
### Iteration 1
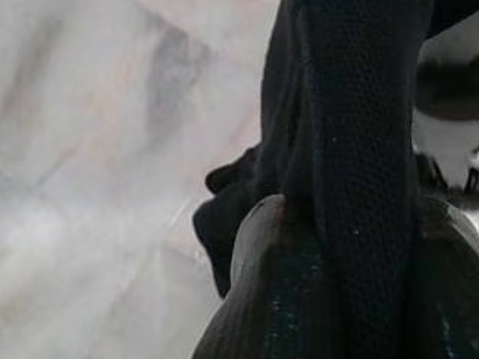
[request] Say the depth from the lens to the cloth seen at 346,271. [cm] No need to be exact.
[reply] 7 centimetres.
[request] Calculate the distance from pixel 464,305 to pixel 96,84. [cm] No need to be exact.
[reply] 88 centimetres.
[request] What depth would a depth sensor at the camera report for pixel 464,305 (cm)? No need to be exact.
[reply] 6 centimetres.
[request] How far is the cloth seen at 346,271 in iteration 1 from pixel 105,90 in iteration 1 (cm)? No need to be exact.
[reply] 86 centimetres.
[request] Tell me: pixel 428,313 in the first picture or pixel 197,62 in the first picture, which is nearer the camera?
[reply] Pixel 428,313 in the first picture.

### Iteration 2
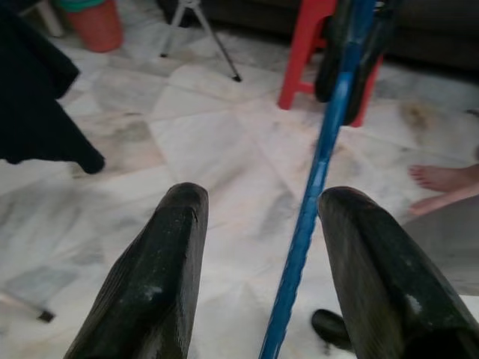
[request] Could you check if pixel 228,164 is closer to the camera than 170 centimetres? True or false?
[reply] True.
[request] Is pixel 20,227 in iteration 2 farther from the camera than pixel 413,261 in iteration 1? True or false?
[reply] True.

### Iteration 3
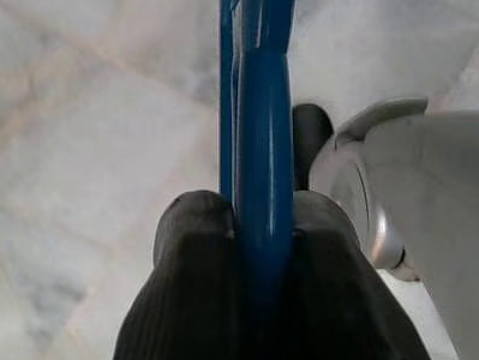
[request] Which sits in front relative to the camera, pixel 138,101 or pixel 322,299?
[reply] Pixel 322,299.
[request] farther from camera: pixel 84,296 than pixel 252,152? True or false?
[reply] True.
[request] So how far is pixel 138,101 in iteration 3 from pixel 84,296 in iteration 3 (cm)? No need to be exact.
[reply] 27 centimetres.
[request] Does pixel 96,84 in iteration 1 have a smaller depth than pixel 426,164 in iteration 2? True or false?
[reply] True.
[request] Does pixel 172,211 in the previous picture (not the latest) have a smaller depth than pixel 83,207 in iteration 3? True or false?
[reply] True.
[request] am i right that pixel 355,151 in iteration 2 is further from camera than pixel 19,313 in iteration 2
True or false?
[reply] True.
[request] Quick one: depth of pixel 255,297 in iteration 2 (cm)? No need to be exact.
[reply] 80 centimetres.
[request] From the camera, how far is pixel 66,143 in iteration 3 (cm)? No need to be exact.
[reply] 63 centimetres.
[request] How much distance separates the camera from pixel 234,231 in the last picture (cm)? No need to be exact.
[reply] 8 centimetres.
